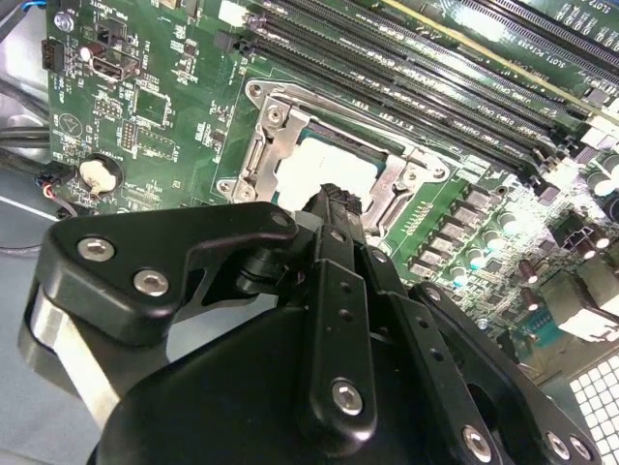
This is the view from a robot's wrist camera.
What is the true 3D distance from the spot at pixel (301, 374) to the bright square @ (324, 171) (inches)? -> The distance is about 5.0 in.
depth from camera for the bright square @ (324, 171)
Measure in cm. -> Depth: 18.3 cm.
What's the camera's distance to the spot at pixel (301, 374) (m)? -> About 0.068 m from the camera.
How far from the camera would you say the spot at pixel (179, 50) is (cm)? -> Maybe 16.7 cm.
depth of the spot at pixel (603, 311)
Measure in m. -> 0.189 m or so.
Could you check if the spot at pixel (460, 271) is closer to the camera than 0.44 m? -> yes
